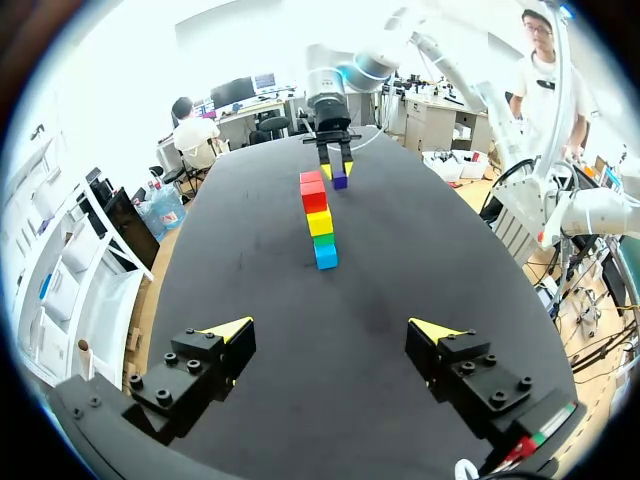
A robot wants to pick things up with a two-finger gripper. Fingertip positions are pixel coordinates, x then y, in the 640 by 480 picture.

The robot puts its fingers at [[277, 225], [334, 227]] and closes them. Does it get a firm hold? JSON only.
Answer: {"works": false, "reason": "misses"}

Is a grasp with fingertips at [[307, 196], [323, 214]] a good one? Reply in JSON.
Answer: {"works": false, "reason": "too_narrow"}

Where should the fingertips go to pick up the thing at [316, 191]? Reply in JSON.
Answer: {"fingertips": [[296, 208], [332, 201]]}

